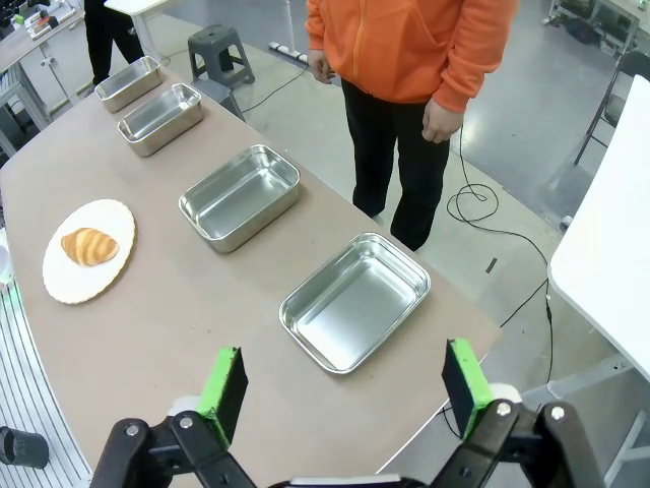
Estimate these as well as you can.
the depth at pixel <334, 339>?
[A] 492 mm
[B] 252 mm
[A]
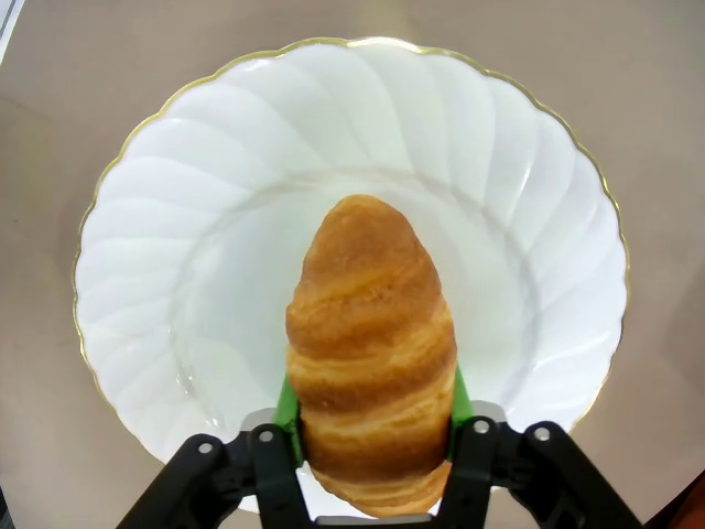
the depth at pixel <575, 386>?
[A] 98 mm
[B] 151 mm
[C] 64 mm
[B]
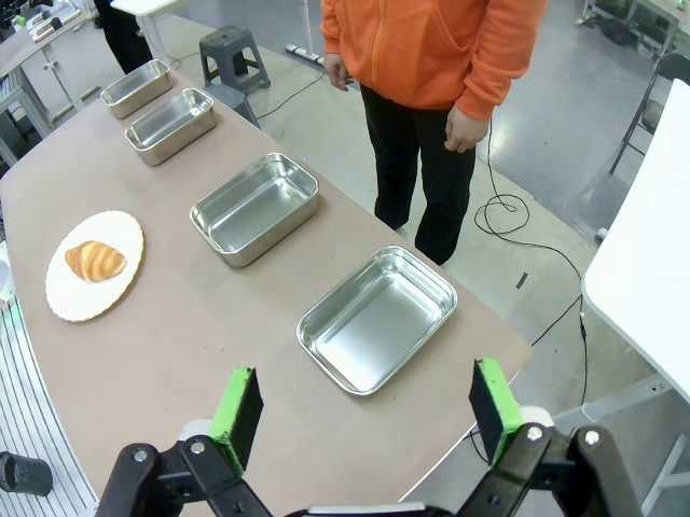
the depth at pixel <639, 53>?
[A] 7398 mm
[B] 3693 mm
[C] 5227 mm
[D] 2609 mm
[D]
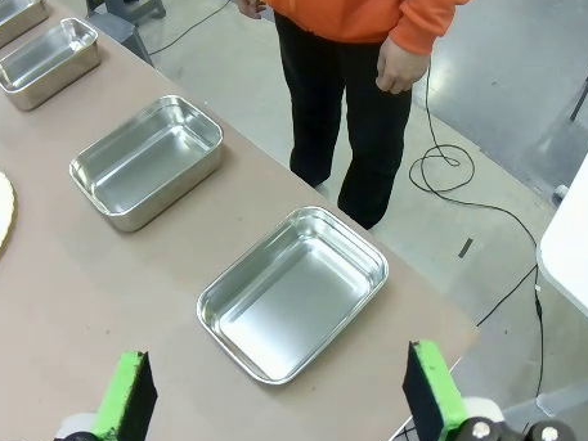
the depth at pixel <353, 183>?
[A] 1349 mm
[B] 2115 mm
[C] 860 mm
[A]
